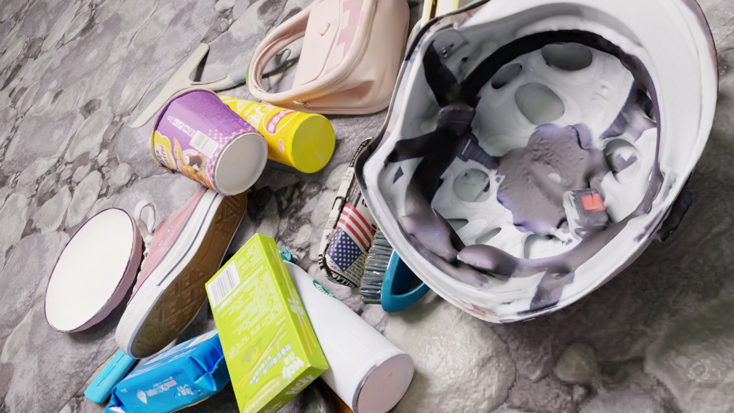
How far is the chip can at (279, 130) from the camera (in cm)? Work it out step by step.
Opposite edges: (221, 100), (331, 123)
Actual span across the line of sight ≈ 14.7 cm
Span in the image = √((331 - 221)² + (123 - 100)²) = 112 px
Focal length ≈ 530 px
Depth = focal length · actual span / span in the image = 530 · 14.7 / 112 = 69.6 cm
